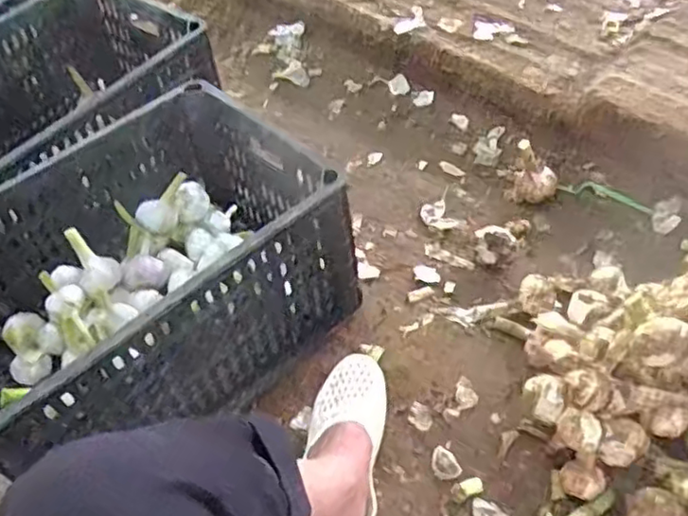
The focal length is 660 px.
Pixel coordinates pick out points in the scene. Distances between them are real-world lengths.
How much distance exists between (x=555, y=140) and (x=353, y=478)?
1.962 ft

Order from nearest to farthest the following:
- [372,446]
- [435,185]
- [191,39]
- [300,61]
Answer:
[372,446], [191,39], [435,185], [300,61]

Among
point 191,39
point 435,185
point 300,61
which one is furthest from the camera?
point 300,61

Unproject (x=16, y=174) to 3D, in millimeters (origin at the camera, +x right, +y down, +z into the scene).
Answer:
(-381, -97, 754)

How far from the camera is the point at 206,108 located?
83.5 centimetres

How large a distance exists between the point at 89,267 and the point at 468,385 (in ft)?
1.591

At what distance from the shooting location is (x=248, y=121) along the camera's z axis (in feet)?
2.631

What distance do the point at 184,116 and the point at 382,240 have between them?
12.60 inches

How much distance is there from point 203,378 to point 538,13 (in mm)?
792

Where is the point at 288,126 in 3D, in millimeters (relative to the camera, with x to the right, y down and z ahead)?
(-93, -217, 1087)

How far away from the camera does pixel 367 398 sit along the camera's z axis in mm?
737

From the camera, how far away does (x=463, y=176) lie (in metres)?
1.000

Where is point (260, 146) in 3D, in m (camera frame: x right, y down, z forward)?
(-0.101, -0.135, 0.795)

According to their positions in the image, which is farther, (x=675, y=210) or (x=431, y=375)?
(x=675, y=210)

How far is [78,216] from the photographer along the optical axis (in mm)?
855

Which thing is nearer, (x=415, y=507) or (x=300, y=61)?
(x=415, y=507)

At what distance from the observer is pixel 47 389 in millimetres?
551

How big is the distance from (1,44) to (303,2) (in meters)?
0.505

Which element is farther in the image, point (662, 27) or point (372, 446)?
point (662, 27)

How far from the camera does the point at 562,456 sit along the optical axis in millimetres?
730

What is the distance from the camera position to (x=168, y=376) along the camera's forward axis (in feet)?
2.200

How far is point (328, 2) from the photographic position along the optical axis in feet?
3.750

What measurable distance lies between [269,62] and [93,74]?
315 mm
